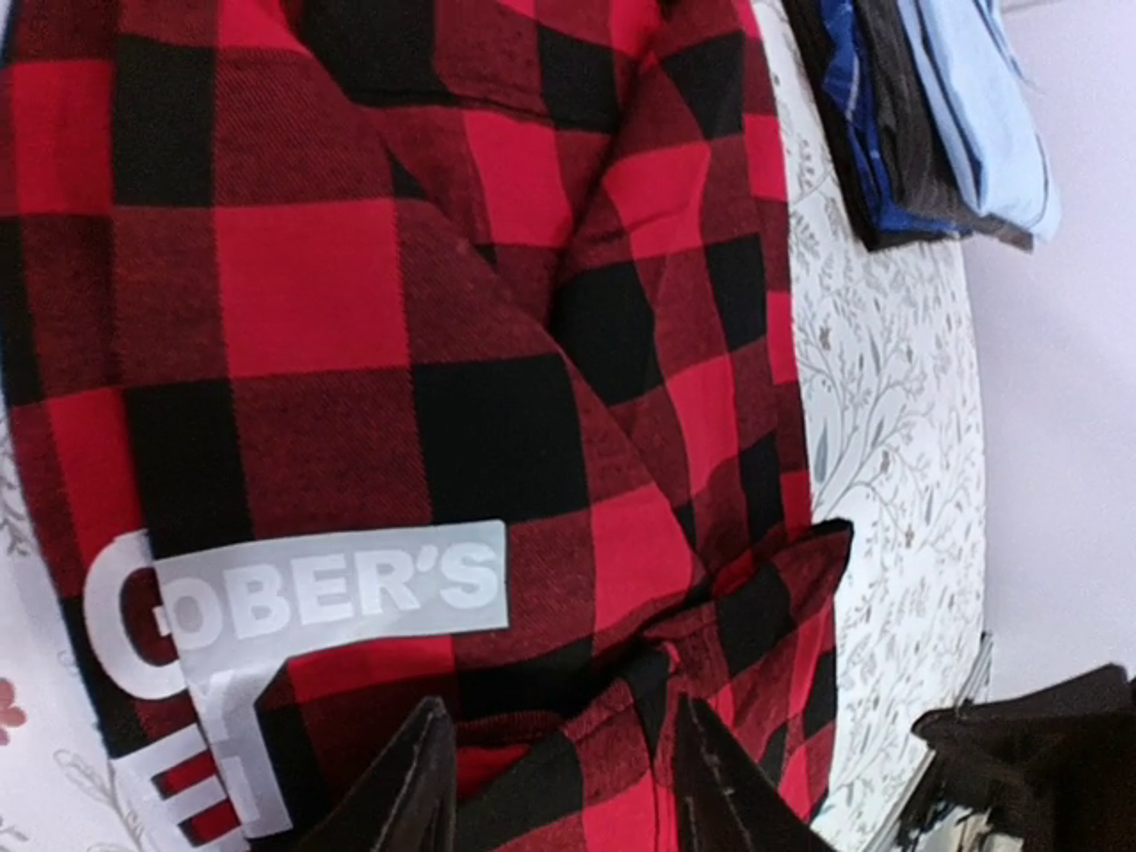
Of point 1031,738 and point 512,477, point 512,477 is lower.
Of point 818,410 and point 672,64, point 818,410 is lower.
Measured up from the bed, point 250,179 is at 2 cm.
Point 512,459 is 3 cm above the bed.
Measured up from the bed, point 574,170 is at 0 cm.
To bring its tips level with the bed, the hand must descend 6 cm.
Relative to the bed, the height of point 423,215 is 3 cm.
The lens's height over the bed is 14 cm.
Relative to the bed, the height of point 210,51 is 2 cm.
